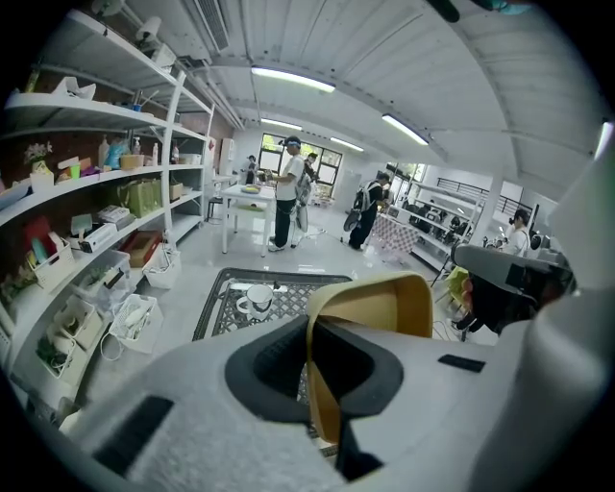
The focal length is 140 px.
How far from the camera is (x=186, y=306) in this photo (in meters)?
0.942

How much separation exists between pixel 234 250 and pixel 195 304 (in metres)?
0.946

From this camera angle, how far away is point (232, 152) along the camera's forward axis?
400.2 cm

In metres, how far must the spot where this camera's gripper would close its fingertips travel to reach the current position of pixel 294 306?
0.438

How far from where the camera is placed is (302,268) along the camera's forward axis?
6.014 feet

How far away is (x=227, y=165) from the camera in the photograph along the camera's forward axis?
4002 millimetres

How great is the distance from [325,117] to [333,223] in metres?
3.038

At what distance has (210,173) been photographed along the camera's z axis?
2.234m

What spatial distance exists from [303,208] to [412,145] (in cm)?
385.7

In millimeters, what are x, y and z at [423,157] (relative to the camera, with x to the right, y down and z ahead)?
(3587, -2711, 3367)

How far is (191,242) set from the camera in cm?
170.5

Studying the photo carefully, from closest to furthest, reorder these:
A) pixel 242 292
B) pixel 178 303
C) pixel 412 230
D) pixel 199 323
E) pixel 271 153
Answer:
1. pixel 199 323
2. pixel 242 292
3. pixel 178 303
4. pixel 412 230
5. pixel 271 153

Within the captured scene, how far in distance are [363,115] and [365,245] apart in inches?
119.73

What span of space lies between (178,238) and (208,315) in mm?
1738

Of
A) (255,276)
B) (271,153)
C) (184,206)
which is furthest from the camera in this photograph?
(271,153)

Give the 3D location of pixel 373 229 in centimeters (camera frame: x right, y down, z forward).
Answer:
(142.8, -33.5, 296.5)

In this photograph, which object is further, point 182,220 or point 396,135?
point 396,135

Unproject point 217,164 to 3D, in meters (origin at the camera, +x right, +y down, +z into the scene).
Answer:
(-2.809, -2.515, 3.805)

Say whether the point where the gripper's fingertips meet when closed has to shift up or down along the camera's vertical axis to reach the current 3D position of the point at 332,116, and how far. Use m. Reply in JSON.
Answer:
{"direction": "up", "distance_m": 3.446}

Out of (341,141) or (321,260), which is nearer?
(321,260)

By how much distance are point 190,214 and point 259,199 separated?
1620 mm

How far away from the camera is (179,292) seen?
1015mm

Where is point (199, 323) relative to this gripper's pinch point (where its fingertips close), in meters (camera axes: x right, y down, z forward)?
(-0.319, 0.175, 0.223)

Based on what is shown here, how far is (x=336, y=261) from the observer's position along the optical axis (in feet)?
7.161

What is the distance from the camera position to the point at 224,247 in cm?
168.4

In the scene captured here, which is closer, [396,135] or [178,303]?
[178,303]

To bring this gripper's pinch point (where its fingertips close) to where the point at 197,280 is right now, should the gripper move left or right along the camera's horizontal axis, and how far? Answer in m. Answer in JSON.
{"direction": "left", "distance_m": 1.089}
